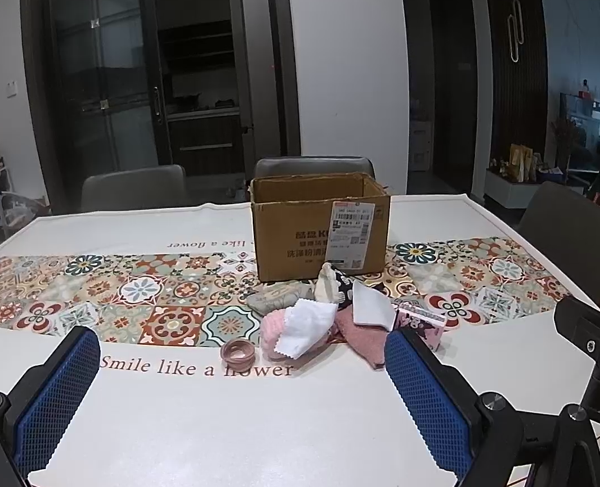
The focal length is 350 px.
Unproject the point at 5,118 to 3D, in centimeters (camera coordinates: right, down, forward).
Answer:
(-178.9, -78.0, 146.3)

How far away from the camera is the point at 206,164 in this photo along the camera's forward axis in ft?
11.799

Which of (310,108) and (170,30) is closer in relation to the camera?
(310,108)

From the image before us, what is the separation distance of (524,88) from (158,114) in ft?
9.370

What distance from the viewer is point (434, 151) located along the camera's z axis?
372.8 centimetres

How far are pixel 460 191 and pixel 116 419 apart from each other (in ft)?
11.540

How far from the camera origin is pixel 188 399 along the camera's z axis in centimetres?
38.0

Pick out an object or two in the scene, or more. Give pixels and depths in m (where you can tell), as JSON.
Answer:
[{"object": "white table", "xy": [190, 439], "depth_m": 0.328}, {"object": "small pink ring-shaped dish", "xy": [238, 353]}, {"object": "small pink carton", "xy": [424, 318], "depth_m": 0.436}, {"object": "patterned tile runner", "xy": [77, 298], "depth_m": 0.553}, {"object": "open cardboard box", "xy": [319, 225], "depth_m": 0.573}]

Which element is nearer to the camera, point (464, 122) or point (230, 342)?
point (230, 342)

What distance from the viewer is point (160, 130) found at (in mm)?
1712

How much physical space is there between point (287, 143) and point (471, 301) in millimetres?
1376

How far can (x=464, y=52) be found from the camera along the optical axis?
2646 millimetres

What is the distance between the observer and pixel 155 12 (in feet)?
4.651

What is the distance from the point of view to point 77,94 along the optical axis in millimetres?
1583

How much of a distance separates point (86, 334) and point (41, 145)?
2179 millimetres

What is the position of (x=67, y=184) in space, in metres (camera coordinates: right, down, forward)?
(-1.471, -0.374, 1.825)

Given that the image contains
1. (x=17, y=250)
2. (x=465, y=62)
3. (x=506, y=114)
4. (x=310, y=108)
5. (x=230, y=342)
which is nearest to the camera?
(x=230, y=342)

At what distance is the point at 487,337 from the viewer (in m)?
0.462
